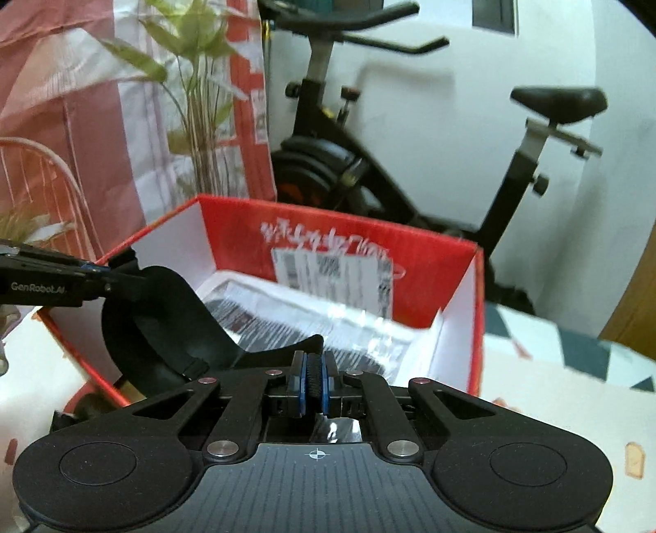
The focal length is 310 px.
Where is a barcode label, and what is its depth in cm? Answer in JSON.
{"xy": [358, 282], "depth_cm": 29.3}
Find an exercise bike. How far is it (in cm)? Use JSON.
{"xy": [322, 167], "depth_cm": 81.1}
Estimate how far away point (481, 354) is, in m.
0.145
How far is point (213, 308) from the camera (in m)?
0.310
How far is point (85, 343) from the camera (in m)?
0.214
